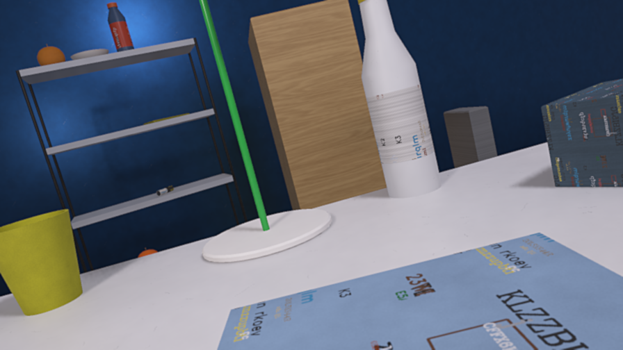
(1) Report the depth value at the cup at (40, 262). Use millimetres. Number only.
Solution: 424
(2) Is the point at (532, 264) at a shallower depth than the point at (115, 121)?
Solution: Yes.
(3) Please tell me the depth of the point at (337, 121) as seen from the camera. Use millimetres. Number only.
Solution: 1642
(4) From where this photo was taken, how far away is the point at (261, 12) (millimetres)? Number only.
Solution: 2671
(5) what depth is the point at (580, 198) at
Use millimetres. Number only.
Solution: 371
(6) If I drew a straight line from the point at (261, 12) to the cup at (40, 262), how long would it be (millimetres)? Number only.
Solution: 2459
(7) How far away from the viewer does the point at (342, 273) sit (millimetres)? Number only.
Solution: 342
